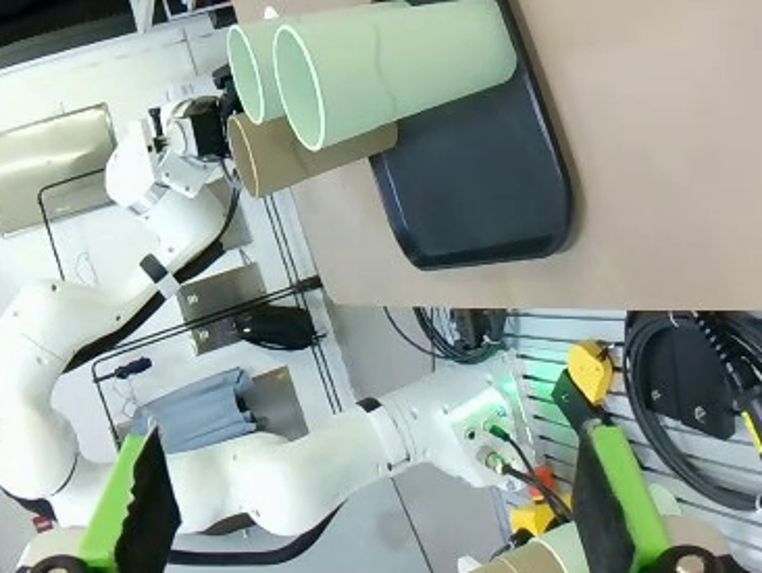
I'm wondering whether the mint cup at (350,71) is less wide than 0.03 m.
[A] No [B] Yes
A
